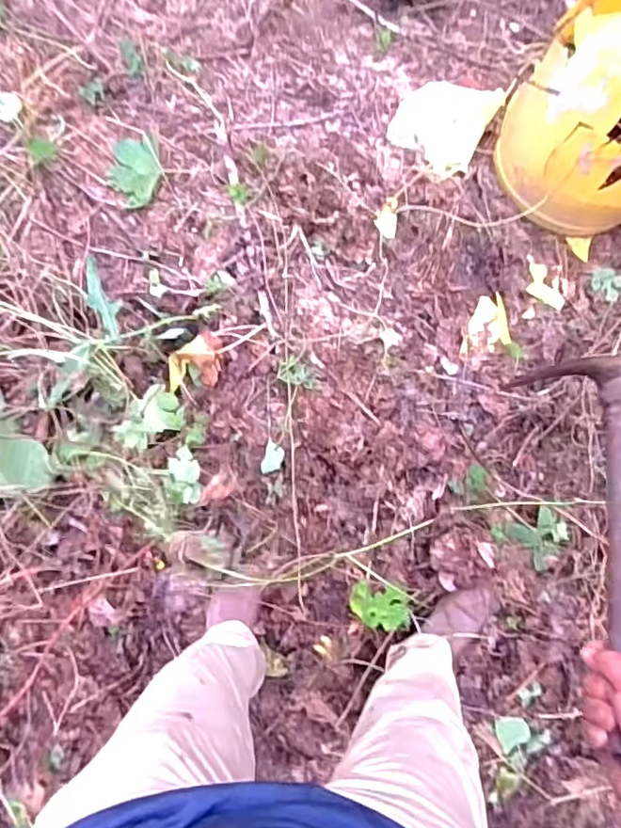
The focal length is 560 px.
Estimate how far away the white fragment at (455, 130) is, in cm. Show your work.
Edges: (490, 90), (441, 179)
Real span ≈ 22.7 cm
Span in pixels = √((490 − 441)² + (179 − 90)²) = 102 px
Distance = focal length × real span / span in pixels = 560 × 22.7 / 102 = 124.6 cm
